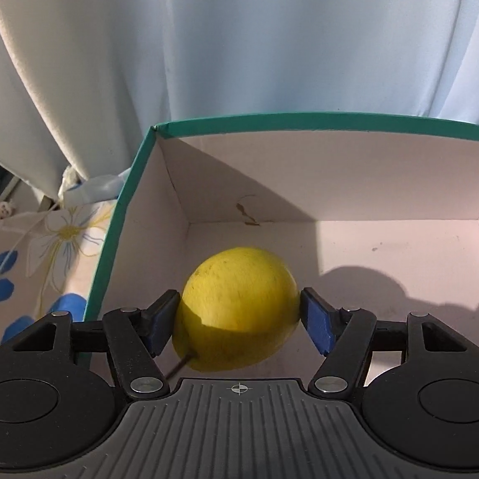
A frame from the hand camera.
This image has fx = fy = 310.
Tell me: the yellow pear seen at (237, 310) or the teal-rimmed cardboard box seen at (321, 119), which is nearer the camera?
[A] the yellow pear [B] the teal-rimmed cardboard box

A

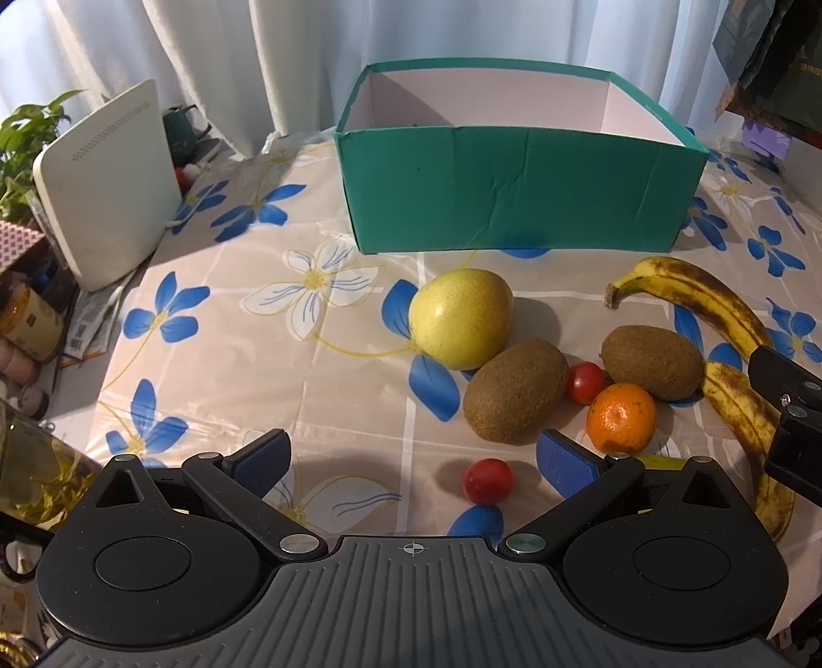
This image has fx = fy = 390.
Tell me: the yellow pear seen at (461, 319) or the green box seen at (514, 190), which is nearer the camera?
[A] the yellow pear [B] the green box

A

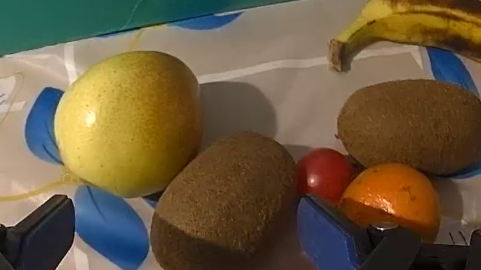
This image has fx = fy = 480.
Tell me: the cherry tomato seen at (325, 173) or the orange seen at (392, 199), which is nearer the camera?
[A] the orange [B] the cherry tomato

A

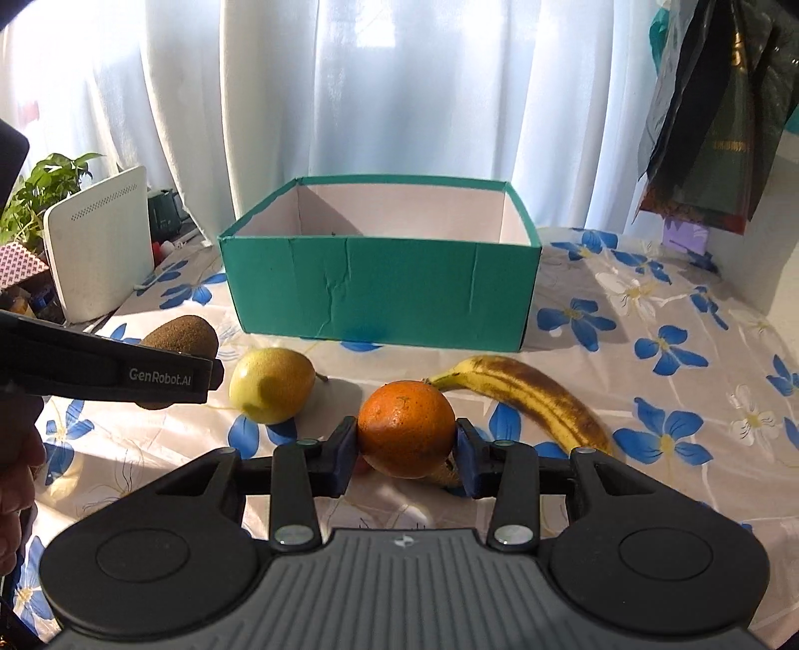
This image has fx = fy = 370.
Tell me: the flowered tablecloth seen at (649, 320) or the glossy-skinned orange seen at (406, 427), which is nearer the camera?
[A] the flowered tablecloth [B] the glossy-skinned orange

B

